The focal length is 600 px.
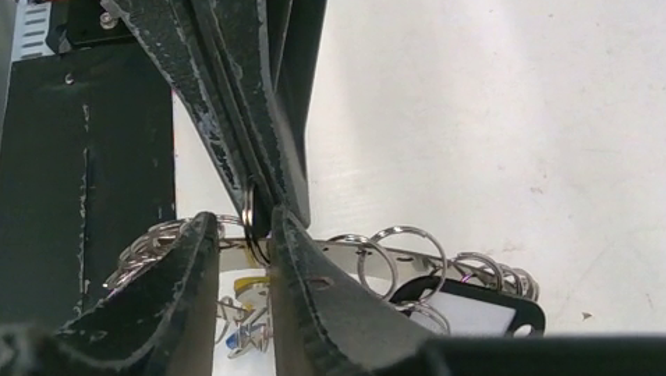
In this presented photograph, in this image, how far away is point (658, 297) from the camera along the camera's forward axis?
1.188 feet

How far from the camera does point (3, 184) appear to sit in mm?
386

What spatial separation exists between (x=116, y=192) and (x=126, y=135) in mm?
43

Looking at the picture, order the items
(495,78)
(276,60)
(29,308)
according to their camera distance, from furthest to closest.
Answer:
1. (495,78)
2. (29,308)
3. (276,60)

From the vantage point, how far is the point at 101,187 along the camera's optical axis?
38.6 cm

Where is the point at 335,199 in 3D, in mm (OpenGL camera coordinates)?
(0, -7, -384)

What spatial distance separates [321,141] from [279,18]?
9.52 inches

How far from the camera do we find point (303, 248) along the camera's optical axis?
0.116 m

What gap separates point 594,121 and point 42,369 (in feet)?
1.378

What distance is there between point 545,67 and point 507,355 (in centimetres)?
42.1

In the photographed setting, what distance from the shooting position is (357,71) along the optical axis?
0.422 m

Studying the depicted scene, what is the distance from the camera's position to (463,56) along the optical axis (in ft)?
1.404

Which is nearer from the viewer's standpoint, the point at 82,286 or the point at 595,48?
the point at 82,286

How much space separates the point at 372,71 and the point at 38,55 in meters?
0.253

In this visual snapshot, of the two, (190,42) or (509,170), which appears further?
(509,170)

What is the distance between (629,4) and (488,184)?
177 millimetres

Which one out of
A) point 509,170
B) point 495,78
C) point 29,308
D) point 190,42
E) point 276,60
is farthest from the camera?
point 495,78

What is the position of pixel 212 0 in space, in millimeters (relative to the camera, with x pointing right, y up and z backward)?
(-27, 42, -131)

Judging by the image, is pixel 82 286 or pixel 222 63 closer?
pixel 222 63

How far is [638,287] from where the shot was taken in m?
0.364

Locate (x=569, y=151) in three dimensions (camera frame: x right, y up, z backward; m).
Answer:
(0.145, 0.024, -0.398)

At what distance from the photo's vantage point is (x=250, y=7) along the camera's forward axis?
13.2 centimetres

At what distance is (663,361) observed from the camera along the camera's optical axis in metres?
0.036
